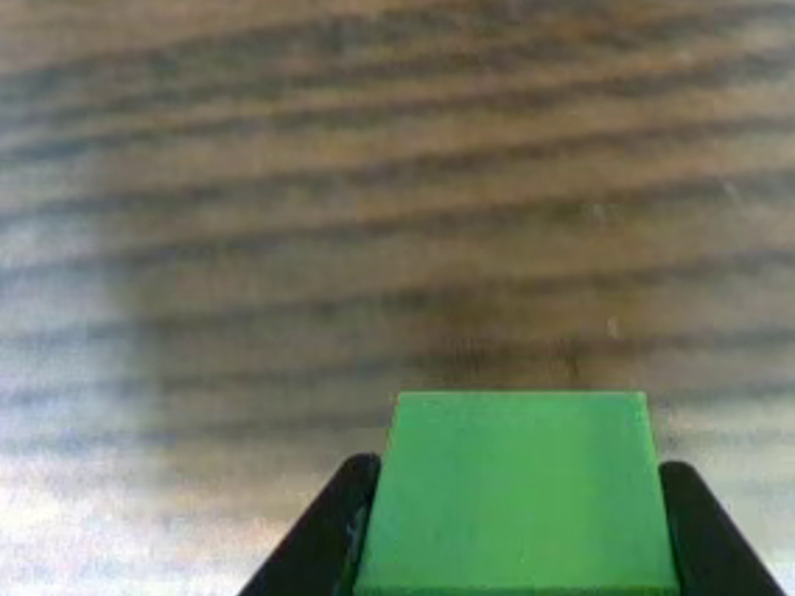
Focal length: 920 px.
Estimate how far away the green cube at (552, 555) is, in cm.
7.8
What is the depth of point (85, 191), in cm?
10.0
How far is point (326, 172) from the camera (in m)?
0.098
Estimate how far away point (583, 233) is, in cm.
10.0
